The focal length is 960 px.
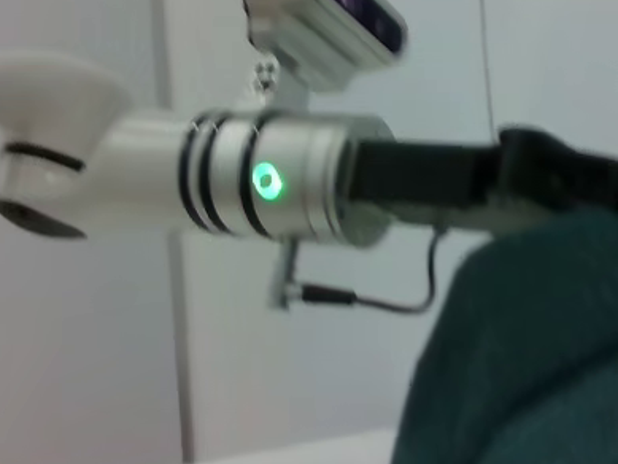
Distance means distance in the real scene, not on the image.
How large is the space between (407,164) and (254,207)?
0.066 metres

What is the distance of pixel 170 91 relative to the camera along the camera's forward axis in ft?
4.306

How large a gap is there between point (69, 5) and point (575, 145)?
31.91 inches

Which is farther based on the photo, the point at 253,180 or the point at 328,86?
the point at 328,86

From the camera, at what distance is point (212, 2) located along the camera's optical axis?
1.171 metres

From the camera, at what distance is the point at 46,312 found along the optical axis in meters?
1.263

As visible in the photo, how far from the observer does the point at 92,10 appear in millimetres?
1276

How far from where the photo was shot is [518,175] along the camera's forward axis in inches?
11.89

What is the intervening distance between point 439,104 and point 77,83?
43.3cm

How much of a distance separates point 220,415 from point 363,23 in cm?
90.6

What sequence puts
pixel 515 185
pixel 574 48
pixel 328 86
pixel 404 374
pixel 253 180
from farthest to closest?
pixel 404 374, pixel 574 48, pixel 328 86, pixel 253 180, pixel 515 185

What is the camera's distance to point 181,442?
1.335m

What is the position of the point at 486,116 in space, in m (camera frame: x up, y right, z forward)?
(0.091, 0.140, 0.748)

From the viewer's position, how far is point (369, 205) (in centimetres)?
35.5

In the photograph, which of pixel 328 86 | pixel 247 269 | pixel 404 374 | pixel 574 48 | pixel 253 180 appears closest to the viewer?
pixel 253 180

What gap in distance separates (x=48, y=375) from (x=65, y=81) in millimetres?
912

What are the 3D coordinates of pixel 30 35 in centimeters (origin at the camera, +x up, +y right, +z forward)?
(25.0, -35.2, 125.0)

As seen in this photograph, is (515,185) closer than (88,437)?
Yes

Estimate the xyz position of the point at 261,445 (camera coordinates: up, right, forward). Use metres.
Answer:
(-0.252, -0.055, 1.147)

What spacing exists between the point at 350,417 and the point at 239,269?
0.282 metres

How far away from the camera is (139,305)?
130.6 centimetres

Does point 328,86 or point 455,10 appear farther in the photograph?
point 455,10

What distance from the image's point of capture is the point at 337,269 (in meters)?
0.963
